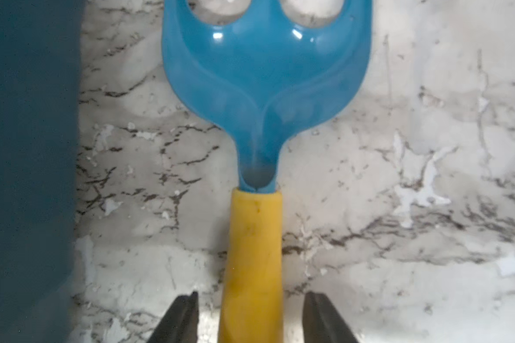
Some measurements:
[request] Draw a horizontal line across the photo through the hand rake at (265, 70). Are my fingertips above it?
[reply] No.
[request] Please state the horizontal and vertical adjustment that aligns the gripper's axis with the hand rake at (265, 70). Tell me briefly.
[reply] The gripper should go 0.7cm right and 6.6cm up.
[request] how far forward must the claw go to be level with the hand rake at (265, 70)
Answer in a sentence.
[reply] The remaining forward travel before the fingers are even with the hand rake at (265, 70) is 3.6cm.
